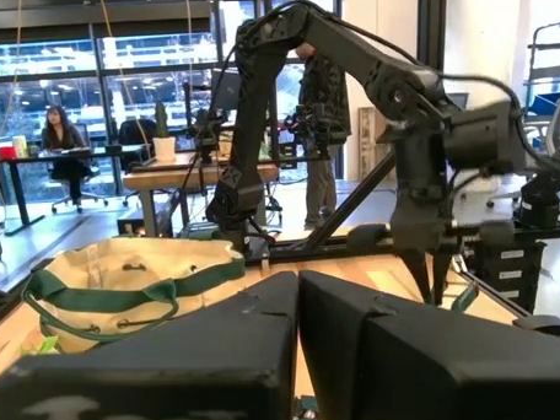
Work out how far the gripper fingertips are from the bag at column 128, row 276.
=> approximately 37.1 cm
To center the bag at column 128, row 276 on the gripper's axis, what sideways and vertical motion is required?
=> 15.9 cm left, 15.4 cm down
